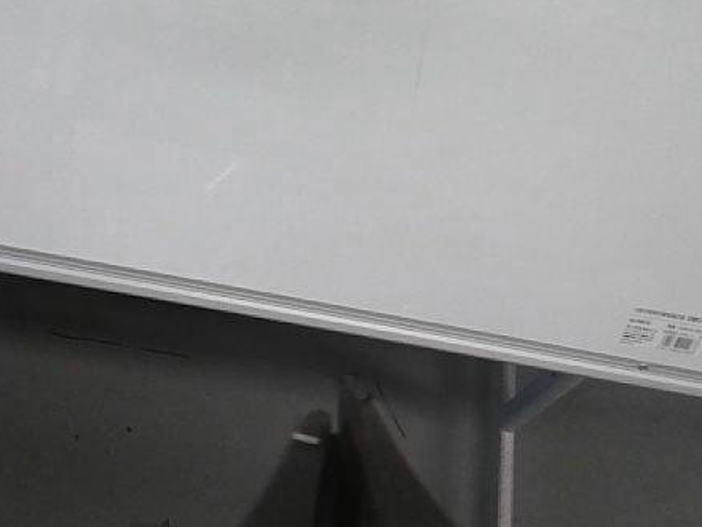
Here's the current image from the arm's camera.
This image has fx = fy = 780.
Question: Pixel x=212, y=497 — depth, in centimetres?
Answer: The camera is 107.6 centimetres from pixel x=212, y=497.

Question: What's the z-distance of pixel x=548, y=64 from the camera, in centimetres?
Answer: That's 38.3 centimetres.

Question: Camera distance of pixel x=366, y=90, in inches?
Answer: Somewhere near 15.4 inches.

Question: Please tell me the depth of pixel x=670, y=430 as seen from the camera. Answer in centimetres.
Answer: Approximately 122.1 centimetres.

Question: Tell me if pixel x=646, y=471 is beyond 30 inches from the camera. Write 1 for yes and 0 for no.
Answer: 1

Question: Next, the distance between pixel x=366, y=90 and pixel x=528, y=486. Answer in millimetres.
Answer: roughly 888 millimetres

